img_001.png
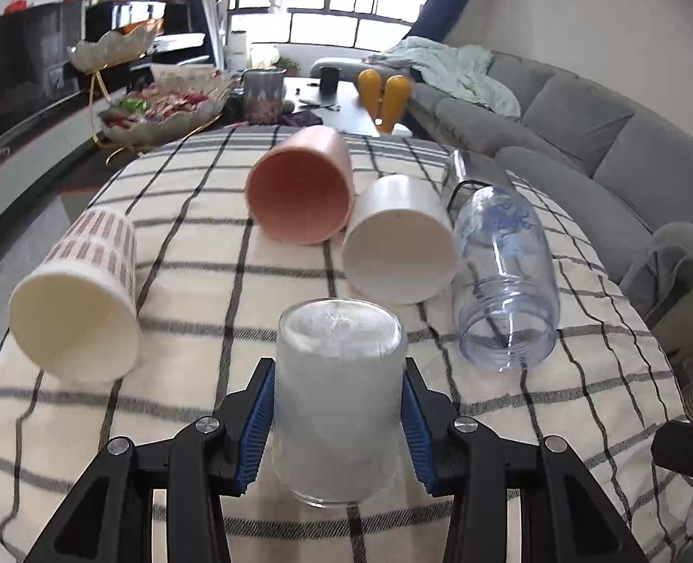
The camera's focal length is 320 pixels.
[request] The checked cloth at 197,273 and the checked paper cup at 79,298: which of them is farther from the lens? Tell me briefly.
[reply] The checked cloth sits farther back.
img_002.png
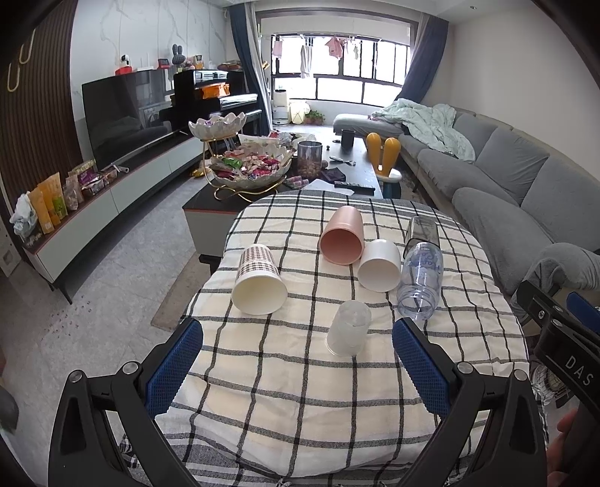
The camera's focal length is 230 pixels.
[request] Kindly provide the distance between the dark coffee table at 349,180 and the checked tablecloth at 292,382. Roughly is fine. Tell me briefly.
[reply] Estimated: 817 millimetres.
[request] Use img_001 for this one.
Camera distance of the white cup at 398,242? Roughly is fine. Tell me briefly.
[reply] Roughly 167 millimetres.
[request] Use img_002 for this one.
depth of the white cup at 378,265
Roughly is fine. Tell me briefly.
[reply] 318 millimetres or so.
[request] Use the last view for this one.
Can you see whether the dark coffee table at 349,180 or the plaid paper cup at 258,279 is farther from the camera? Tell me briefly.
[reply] The dark coffee table is further.
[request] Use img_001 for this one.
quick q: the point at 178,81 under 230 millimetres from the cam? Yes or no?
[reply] no
